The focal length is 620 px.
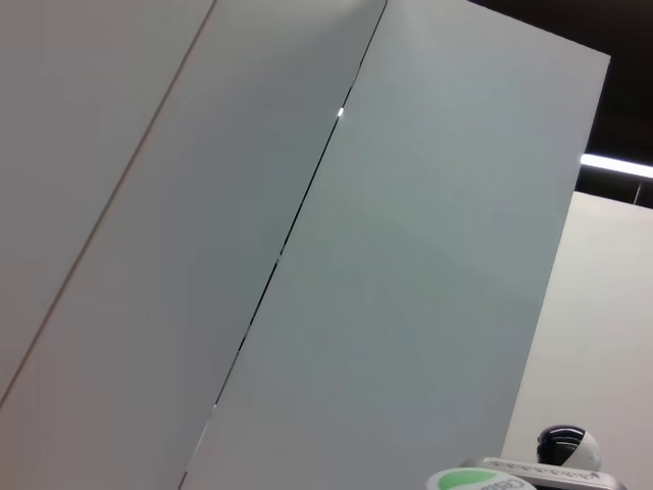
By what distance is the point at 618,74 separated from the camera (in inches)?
132.02

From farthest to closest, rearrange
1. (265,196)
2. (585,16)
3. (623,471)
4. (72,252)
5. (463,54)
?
(585,16), (623,471), (463,54), (265,196), (72,252)

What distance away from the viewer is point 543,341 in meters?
2.579

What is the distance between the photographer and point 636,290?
2.645 m

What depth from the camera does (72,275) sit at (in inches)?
20.14

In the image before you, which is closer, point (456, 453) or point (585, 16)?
point (456, 453)

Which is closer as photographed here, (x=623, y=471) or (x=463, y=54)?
(x=463, y=54)

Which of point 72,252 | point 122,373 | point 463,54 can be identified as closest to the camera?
point 72,252

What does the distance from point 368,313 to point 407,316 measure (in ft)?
0.182

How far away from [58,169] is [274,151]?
1.179 ft

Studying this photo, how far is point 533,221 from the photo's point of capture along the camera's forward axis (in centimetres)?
93.1

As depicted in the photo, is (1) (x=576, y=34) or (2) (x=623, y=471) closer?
(2) (x=623, y=471)

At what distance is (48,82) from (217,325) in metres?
0.421

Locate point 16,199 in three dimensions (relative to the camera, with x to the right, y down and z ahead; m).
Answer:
(-0.211, -0.034, 0.437)

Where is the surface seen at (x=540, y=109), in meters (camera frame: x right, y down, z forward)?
(0.343, -0.215, 0.975)

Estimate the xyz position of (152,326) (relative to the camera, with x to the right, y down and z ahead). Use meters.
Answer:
(-0.174, 0.082, 0.648)

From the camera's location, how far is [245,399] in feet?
2.821

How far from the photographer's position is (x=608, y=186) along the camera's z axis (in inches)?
142.69

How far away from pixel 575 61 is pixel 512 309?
0.417 meters

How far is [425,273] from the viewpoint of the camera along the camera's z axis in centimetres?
90.8

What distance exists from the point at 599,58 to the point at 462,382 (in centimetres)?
56.1

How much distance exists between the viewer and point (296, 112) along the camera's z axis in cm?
81.8

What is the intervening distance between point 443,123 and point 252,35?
40.4 centimetres
